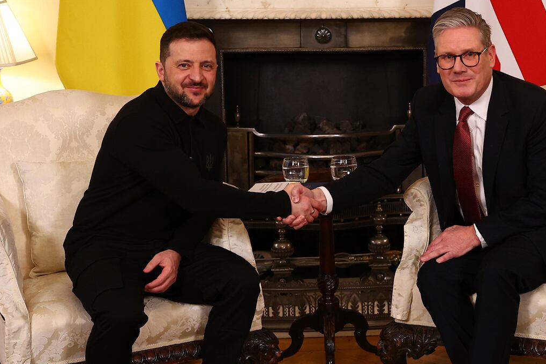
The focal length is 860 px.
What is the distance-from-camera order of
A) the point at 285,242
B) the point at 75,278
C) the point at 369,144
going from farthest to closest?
the point at 369,144 → the point at 285,242 → the point at 75,278

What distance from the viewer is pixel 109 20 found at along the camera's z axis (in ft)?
11.6

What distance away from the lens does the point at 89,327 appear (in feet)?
7.68

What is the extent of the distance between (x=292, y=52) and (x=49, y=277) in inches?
71.5

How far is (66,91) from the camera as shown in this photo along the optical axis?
2.91m

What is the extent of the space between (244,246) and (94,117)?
0.68 meters

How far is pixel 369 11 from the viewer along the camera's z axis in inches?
152

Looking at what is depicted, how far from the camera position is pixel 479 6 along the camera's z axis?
11.6 feet

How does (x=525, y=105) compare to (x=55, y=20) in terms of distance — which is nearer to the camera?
(x=525, y=105)

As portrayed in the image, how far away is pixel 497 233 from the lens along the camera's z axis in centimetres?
244

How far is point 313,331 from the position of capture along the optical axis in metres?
3.48

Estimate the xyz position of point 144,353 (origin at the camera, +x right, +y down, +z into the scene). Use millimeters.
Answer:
(-357, 477, 2414)

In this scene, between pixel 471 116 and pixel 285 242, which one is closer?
pixel 471 116

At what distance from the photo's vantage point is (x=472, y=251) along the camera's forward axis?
8.21 ft

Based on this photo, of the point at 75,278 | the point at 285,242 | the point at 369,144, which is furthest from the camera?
the point at 369,144

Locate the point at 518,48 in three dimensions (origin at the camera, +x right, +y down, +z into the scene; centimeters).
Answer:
(102, -56, 354)

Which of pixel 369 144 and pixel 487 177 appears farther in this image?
pixel 369 144

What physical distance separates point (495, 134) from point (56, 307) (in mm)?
1323

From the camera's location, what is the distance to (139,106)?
253 cm

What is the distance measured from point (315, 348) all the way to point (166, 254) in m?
1.06

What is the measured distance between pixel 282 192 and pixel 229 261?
10.4 inches

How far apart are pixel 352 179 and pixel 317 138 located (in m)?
1.25

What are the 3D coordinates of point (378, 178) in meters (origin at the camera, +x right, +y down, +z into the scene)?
(0.33, -0.01, 2.73)
